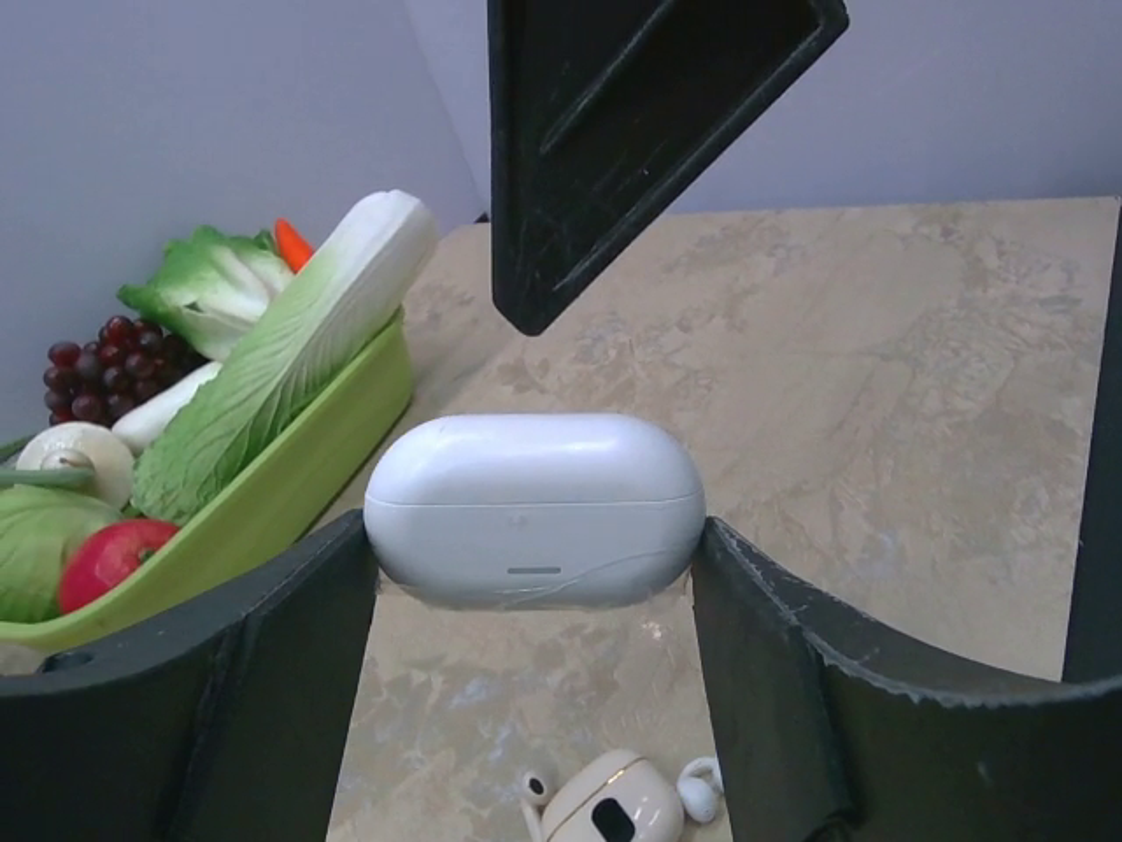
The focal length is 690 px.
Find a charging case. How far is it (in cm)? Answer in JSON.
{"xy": [574, 509], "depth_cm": 12.4}
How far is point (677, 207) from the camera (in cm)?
76.6
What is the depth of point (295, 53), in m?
0.70
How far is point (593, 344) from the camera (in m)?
0.57
